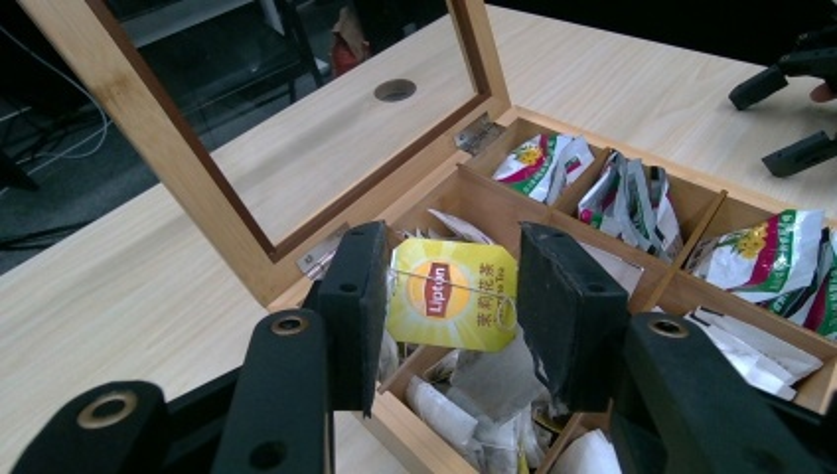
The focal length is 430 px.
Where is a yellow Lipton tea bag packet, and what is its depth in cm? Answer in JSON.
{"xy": [453, 293], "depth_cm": 10.6}
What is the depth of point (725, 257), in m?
0.234
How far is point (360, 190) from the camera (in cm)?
25.8
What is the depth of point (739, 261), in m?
0.227
